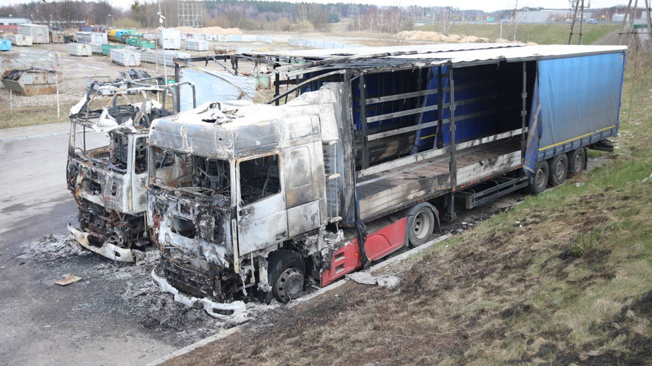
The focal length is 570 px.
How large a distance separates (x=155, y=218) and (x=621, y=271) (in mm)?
6218

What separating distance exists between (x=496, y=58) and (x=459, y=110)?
2.81m

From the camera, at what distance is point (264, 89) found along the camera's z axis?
30359 millimetres

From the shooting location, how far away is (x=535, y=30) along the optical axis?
7262cm

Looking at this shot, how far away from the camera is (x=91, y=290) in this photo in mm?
9180

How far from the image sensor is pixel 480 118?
48.0 feet

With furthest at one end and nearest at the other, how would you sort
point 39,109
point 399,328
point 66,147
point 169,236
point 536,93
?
point 39,109
point 66,147
point 536,93
point 169,236
point 399,328

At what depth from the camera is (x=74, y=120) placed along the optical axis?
1063cm

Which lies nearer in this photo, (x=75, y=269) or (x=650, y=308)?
(x=650, y=308)

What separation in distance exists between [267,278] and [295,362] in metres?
1.89

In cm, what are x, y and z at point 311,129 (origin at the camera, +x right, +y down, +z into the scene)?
(-20, -76, 817)

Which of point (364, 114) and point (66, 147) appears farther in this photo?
point (66, 147)

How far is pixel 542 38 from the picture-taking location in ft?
219

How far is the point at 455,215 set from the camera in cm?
1134

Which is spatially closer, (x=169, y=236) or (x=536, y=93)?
(x=169, y=236)

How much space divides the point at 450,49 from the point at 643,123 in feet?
31.4

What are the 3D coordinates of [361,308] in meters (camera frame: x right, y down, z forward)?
(0.47, 1.69, 7.68)

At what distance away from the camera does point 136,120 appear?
10367 millimetres

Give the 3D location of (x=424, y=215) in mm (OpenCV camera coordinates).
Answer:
(1856, 606, 10672)

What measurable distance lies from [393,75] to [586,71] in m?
4.86

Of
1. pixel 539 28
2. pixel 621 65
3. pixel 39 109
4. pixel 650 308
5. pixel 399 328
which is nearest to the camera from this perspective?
pixel 650 308

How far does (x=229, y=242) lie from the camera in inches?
290

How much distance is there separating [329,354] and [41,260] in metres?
6.60
